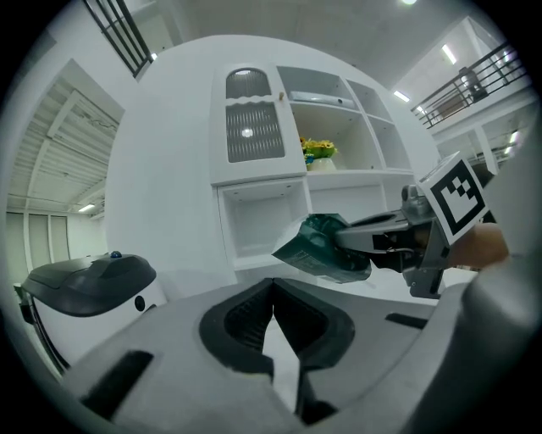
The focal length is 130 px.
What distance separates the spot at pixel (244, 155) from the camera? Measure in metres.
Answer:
The spot at pixel (244, 155) sits about 0.372 m away.
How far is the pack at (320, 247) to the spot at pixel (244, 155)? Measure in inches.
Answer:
13.6 in or so.
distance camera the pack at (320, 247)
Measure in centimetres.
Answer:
Looks like 16.2 cm.
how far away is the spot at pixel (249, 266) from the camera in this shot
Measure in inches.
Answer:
About 14.8 in.
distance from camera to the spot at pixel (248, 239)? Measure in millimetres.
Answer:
Looks like 602 mm.
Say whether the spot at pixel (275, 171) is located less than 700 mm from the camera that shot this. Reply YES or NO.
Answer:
YES
